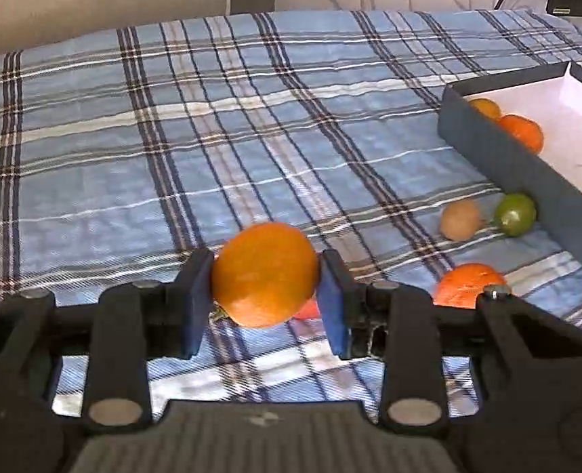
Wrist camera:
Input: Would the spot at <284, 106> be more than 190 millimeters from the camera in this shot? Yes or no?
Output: Yes.
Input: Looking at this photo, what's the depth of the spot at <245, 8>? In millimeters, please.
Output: The depth is 525 millimeters.
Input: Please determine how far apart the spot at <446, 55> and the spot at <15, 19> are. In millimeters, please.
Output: approx 458 millimeters
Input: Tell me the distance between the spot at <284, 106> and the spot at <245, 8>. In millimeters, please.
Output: Roughly 214 millimeters in a straight line.
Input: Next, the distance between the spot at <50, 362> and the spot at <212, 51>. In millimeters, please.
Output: Looks like 376 millimeters.
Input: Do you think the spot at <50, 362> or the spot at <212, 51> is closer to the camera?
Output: Closer: the spot at <50, 362>
